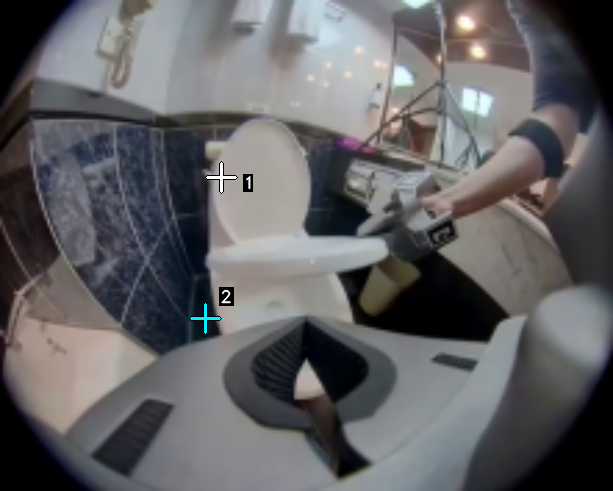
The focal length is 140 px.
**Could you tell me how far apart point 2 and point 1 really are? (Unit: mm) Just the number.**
711

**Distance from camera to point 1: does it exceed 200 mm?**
Yes.

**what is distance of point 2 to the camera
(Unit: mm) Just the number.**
642

